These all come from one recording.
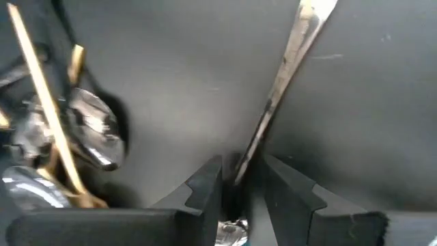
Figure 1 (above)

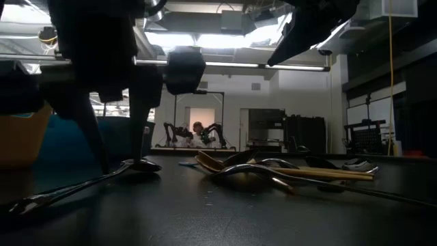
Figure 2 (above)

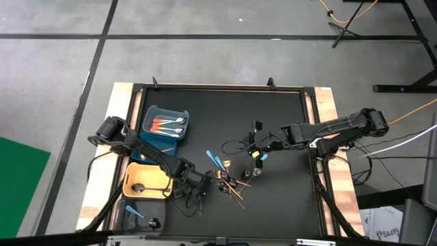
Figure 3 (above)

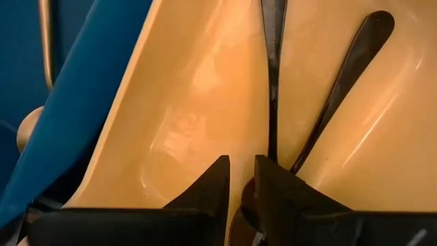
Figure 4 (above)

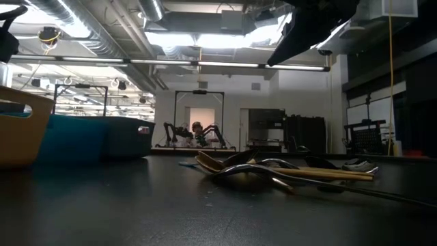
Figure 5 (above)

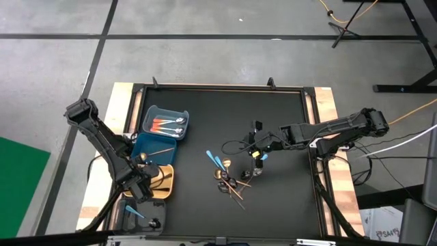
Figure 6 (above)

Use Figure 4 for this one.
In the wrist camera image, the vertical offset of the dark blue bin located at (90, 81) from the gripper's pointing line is 4.2 cm up.
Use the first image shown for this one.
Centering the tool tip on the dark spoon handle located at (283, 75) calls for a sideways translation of 2.2 cm right.
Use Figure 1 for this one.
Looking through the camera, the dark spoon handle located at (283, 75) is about 11.4 cm away.
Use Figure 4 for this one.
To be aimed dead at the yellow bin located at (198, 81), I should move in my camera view up.
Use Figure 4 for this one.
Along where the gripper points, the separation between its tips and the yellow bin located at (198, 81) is 3.3 cm.
